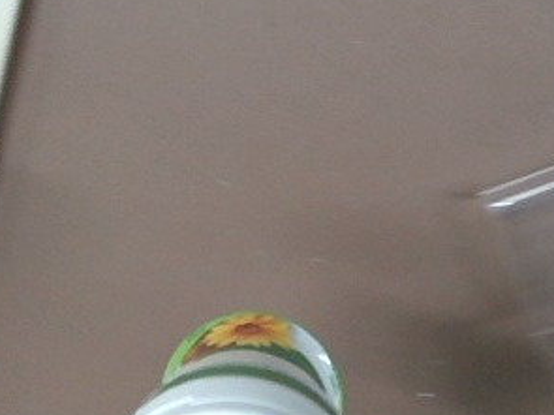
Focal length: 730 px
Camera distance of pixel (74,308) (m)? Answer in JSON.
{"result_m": 0.442}

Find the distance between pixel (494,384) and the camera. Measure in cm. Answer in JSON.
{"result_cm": 43.0}

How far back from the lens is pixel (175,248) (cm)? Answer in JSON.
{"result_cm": 42.7}

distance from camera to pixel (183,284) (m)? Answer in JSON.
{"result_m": 0.432}

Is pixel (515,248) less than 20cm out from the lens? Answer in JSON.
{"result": false}

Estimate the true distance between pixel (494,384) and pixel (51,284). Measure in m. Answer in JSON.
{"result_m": 0.273}

